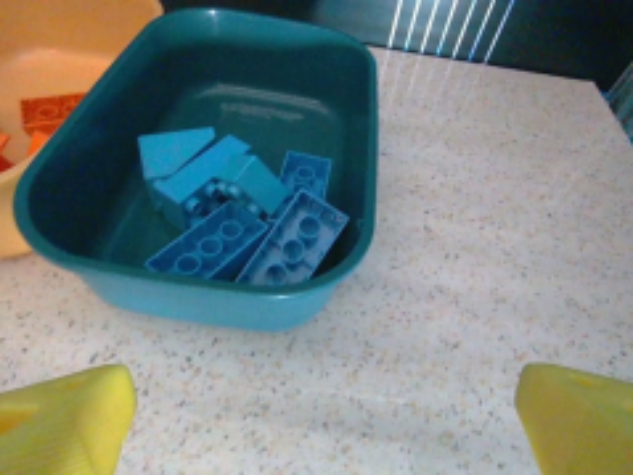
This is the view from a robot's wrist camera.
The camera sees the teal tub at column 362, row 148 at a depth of 23.6 centimetres.
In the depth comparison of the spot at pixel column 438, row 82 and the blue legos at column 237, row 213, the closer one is the blue legos at column 237, row 213.
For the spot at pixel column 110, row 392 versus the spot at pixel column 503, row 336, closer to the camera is the spot at pixel column 110, row 392.
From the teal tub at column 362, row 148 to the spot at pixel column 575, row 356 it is 17.7 centimetres.
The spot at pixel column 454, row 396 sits 20.5 centimetres from the camera.
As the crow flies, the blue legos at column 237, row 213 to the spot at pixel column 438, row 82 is 28.1 centimetres.
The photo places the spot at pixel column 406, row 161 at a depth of 31.6 centimetres.
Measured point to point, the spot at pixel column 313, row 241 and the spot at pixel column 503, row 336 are 12.8 centimetres apart.
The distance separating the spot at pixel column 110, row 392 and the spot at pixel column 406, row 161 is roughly 27.8 centimetres.
